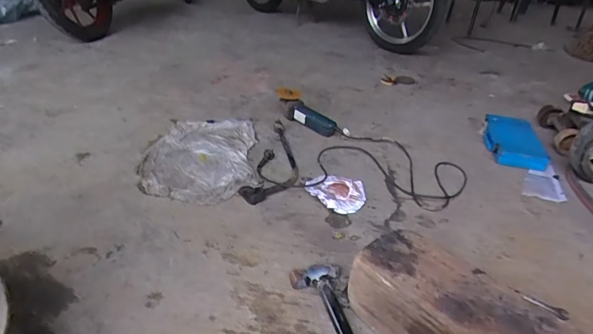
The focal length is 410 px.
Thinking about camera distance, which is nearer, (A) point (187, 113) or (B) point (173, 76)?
(A) point (187, 113)

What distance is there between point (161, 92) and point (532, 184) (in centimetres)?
149.8

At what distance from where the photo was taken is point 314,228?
3.413 feet

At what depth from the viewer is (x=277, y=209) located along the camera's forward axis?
3.599 feet

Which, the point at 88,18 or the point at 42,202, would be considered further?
the point at 88,18

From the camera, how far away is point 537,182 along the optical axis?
134.4 centimetres

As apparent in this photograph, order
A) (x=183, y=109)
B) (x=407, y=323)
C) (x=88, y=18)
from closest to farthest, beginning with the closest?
1. (x=407, y=323)
2. (x=183, y=109)
3. (x=88, y=18)

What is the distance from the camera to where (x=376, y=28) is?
2.669 m

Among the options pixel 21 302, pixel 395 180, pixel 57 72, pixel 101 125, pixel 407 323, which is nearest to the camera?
pixel 407 323

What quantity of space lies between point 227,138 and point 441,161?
2.462 feet

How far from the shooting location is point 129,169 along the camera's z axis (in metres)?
1.229

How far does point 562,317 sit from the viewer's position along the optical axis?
0.835 m

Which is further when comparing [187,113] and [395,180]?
[187,113]

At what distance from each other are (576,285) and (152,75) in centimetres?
179.6

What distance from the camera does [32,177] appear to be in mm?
1175

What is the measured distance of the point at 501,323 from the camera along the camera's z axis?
2.041 ft

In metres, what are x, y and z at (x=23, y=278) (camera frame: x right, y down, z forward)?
(-0.577, 0.235, 0.855)

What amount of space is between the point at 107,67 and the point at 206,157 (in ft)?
3.424

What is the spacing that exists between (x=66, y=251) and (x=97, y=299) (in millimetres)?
186

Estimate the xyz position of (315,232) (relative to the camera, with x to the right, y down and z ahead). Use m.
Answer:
(0.048, 0.165, 1.024)

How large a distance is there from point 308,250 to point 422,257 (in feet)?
0.992

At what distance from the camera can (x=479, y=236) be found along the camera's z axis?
3.442ft

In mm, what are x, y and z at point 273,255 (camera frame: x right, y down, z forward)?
(-53, 206, 945)
